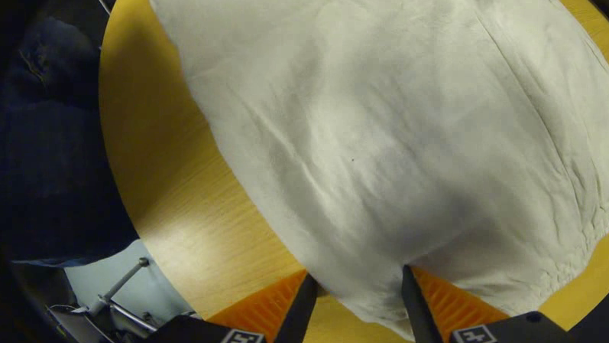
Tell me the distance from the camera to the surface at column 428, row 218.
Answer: About 4.6 in.
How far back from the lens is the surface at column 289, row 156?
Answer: Roughly 5.2 in.
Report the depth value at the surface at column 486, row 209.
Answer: About 4.2 in.
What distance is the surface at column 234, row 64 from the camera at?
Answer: The camera is 5.5 in from the surface at column 234, row 64.
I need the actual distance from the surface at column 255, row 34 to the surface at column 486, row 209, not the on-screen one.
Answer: Somewhere around 7.3 in.
